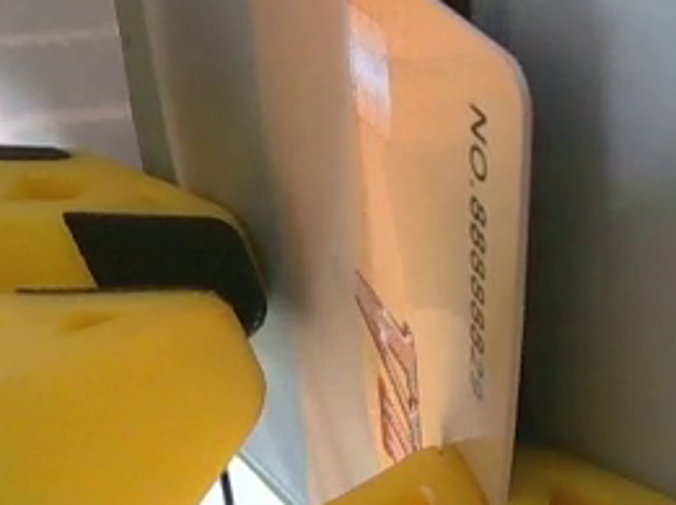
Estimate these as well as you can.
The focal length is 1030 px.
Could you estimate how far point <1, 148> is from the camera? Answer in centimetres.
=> Approx. 15.5 cm.
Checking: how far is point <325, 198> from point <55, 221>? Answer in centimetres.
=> Approx. 4.0 cm.
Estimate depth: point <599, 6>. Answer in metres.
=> Approx. 0.069 m.
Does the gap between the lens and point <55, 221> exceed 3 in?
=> Yes.
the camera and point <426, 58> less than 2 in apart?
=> No.
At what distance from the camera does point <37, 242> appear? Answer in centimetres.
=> Approx. 13.3 cm.
